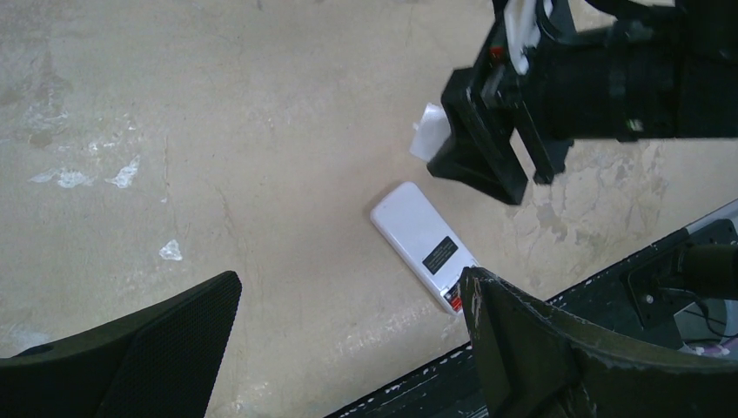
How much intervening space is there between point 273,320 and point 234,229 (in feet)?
0.276

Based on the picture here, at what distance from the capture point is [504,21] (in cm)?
18.0

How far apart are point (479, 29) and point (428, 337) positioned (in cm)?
33.3

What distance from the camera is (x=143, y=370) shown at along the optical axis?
0.082 m

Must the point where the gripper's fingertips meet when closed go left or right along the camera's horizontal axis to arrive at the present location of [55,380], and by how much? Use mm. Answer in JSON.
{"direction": "left", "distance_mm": 43}

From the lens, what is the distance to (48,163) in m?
0.283

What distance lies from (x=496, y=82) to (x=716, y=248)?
1.367 feet

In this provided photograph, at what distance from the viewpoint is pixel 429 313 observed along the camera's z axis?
0.361 meters

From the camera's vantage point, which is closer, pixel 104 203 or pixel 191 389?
pixel 191 389

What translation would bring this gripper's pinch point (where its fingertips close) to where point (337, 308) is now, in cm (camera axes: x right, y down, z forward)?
(-2.6, 6.2, 18.8)

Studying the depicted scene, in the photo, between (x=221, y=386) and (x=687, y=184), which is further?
(x=687, y=184)

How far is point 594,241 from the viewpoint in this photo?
430mm

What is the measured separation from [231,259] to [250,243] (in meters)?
0.020

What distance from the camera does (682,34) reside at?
142 millimetres

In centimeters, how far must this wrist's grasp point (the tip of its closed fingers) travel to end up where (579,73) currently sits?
13.9

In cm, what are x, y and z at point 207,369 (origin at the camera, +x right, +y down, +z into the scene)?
(-5.2, 4.9, 11.5)

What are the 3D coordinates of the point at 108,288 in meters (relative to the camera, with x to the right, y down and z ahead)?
(-0.206, 0.059, 0.286)

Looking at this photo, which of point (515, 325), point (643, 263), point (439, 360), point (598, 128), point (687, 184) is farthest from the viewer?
point (687, 184)

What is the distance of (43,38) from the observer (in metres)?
0.290

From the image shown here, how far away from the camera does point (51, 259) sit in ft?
0.910

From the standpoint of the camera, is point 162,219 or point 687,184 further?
point 687,184

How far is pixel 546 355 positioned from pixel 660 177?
20.29 inches

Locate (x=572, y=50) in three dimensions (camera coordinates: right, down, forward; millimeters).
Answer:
(95, -77, 178)

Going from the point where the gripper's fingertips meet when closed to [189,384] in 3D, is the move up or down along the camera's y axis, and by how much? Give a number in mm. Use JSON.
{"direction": "down", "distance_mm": 24}

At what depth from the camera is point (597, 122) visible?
178 millimetres

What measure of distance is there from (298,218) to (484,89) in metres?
0.206

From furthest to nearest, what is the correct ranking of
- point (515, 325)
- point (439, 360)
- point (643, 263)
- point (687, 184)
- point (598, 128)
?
1. point (687, 184)
2. point (643, 263)
3. point (439, 360)
4. point (598, 128)
5. point (515, 325)
